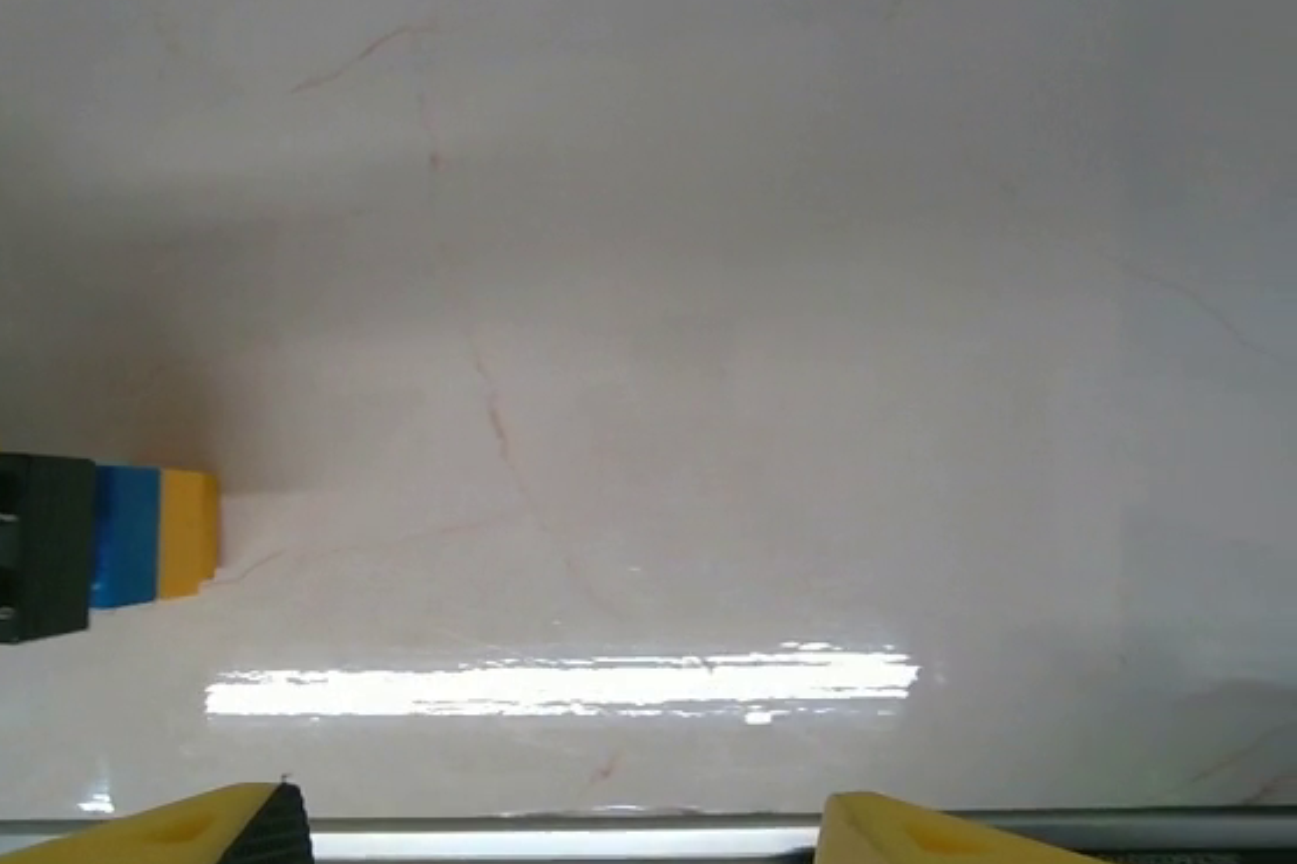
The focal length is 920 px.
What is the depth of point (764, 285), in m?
0.244
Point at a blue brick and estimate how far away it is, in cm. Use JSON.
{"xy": [124, 578], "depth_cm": 22.4}
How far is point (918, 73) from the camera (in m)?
0.230
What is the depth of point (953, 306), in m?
0.238
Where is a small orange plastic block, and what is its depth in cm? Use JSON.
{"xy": [187, 497], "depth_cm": 25.5}
